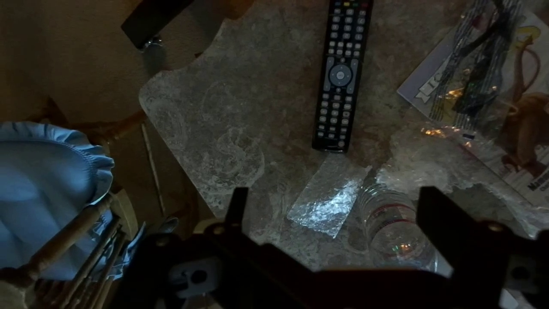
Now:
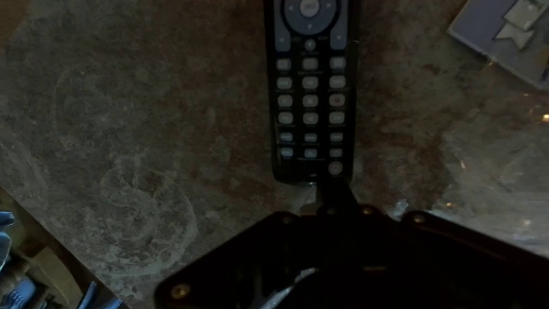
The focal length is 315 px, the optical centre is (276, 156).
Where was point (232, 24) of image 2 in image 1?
[303, 73]
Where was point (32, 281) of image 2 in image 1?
[111, 213]
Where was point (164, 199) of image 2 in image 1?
[250, 152]
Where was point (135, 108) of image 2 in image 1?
[246, 104]
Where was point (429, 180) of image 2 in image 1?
[383, 156]
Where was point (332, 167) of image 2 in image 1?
[340, 143]
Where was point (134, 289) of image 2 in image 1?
[219, 202]
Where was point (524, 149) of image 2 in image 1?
[425, 146]
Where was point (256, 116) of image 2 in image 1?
[306, 116]
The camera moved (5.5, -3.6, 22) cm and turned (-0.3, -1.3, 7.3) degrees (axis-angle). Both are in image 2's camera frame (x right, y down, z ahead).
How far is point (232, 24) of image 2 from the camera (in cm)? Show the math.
Same point in image 1: (303, 73)
Lens distortion: small
With the camera's turn undone = (303, 73) rotated by (0.3, 1.3, -7.3) degrees = (299, 68)
Disparity in x = 299 − 232 = 67 px
Pixels from centre = 299 − 276 = 23 px
Depth = (focal length × move right − pixels from centre × move ahead) / disparity = (315 × 5.5 − 23 × 22) / 67 = (1732.5 − 506) / 67 = 1226.5 / 67 = 18.3 cm
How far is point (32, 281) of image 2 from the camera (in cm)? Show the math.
Same point in image 1: (111, 213)
Lens distortion: small
With the camera's turn undone = (111, 213) rotated by (0.3, 1.3, -7.3) degrees = (128, 230)
Disparity in x = 128 − 32 = 96 px
Pixels from centre = 128 − 276 = -148 px
Depth = (focal length × move right − pixels from centre × move ahead) / disparity = (315 × 5.5 − (-148) × 22) / 96 = (1732.5 − (-3256)) / 96 = 4988.5 / 96 = 52.0 cm
